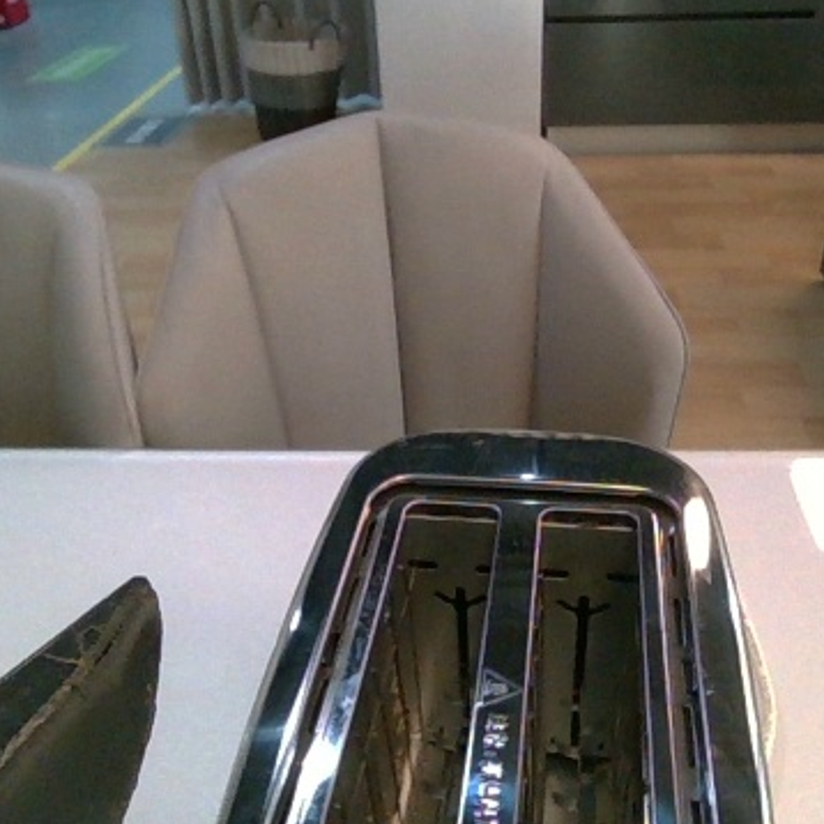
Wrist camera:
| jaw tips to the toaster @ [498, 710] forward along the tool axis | 4 in |
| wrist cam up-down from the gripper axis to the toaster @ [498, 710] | 6 in down |
